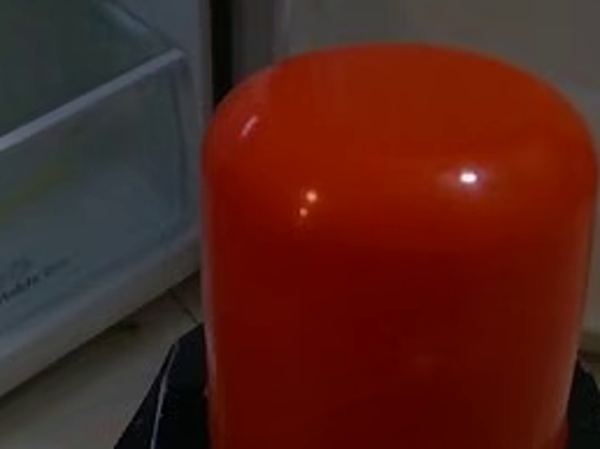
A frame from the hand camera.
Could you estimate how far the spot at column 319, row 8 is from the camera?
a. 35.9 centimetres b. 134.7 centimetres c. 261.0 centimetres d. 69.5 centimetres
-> d
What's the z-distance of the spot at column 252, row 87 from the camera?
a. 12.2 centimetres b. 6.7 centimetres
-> b
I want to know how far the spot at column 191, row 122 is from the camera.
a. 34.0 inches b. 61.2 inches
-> a
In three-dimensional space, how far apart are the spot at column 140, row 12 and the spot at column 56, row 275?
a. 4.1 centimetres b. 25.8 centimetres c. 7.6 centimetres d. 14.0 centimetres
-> b
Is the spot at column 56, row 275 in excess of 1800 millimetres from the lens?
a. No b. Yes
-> a
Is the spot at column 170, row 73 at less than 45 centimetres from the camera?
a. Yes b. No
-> b
